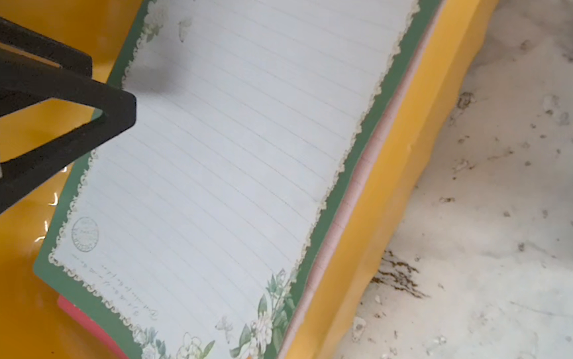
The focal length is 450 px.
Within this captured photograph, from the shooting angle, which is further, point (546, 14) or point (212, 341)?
point (212, 341)

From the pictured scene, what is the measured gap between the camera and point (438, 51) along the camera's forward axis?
110 millimetres

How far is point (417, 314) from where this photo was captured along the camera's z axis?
17.8 centimetres

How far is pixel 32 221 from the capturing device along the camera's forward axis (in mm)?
299

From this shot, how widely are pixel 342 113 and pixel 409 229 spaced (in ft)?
0.175

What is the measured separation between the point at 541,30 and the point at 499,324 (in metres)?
0.105

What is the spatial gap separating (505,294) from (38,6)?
26.1 centimetres

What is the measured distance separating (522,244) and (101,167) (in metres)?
0.224

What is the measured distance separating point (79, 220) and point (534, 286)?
0.242 meters

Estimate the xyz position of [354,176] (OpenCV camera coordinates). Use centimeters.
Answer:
(2.8, -0.1, 18.0)

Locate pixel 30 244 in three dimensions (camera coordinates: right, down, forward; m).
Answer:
(-0.164, 0.039, 0.304)

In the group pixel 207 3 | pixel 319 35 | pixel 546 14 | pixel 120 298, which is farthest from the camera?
pixel 120 298

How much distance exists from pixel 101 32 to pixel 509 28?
0.725ft

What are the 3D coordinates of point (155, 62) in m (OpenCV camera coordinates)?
(-0.071, -0.060, 0.250)

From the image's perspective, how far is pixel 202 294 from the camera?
0.221 metres

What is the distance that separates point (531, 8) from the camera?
16.5 cm

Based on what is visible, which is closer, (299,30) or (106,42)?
(299,30)

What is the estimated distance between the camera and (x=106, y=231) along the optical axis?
0.859 ft

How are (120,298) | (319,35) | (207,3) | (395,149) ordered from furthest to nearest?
(120,298) → (207,3) → (319,35) → (395,149)

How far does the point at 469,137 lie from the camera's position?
0.173 meters

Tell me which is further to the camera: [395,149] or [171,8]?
[171,8]

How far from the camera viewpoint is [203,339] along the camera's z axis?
22.0cm

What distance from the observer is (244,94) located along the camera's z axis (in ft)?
0.708
